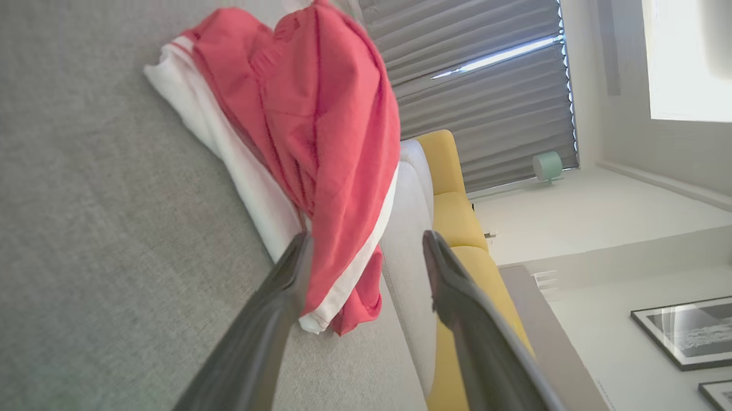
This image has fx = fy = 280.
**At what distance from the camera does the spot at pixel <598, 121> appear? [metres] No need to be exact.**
3.0 m.

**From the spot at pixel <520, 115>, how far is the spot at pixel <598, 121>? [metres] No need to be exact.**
0.8 m.

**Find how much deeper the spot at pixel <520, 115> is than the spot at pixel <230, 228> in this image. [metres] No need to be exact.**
3.0 m.

